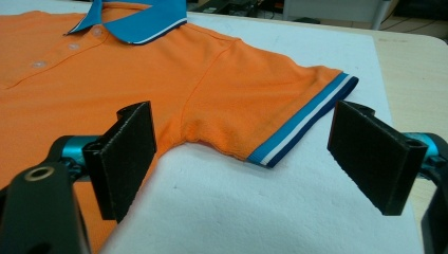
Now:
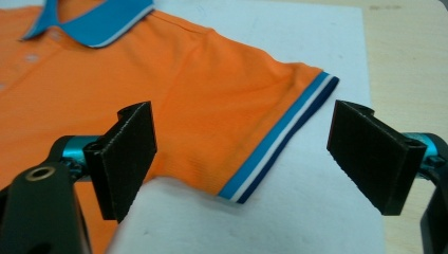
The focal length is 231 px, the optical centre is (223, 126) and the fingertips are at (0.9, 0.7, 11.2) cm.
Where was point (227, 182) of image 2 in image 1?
[258, 147]
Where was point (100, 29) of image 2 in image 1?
[139, 30]
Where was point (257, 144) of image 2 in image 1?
[285, 122]
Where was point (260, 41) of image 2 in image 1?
[283, 51]
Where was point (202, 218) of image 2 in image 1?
[231, 178]
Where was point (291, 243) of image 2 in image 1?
[320, 205]
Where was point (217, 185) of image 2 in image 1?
[248, 148]
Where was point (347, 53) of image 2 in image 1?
[362, 66]
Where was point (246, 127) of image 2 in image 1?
[273, 109]
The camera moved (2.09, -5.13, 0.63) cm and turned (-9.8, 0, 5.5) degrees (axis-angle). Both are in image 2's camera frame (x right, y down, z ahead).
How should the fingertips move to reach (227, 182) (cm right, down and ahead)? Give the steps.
Match in image 1: (258, 147)
Lens distortion: small
With the camera's turn undone = (258, 147) rotated by (9.8, 0, -5.5) degrees = (258, 104)
Disparity in y = 104 - 182 = -78 px
Pixels from centre = 104 - 126 = -22 px
Depth = (focal length * move down - pixels from centre * move ahead) / disparity = (231 * (-5.13) - (-22) * 0.63) / (-78) = (-1185.03 - (-13.86)) / (-78) = -1171.17 / (-78) = 15.0 cm
Right of the camera = (x - centre x) * depth / focal length = (227 - 223) * 15.0 / 231 = 0.3 cm
Down from the camera = (y - centre y) * depth / focal length = (182 - 126) * 15.0 / 231 = 3.6 cm
From the fingertips = (right, down, depth) - fingertips = (0.3, 3.6, 15.0) - (0.9, 0.7, 11.2) = (-0.6, 2.9, 3.8) cm
Would the fingertips close on that exact spot? no
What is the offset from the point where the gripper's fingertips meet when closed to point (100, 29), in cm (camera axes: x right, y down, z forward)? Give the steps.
Match in image 1: (139, 30)
Lens distortion: small
With the camera's turn undone = (139, 30) rotated by (9.8, 0, -5.5) degrees = (120, -11)
Disparity in y = -11 - 29 = -40 px
Pixels from centre = -11 - 126 = -137 px
Depth = (focal length * move down - pixels from centre * move ahead) / disparity = (231 * (-5.13) - (-137) * 0.63) / (-40) = (-1185.03 - (-86.31)) / (-40) = -1098.72 / (-40) = 27.5 cm
Right of the camera ≈ -14.8 cm
Down from the camera ≈ -11.8 cm
From the fingertips = (right, down, depth) - fingertips = (-14.8, -11.8, 27.5) - (0.9, 0.7, 11.2) = (-15.7, -12.5, 16.3) cm
Would the fingertips close on that exact spot? no
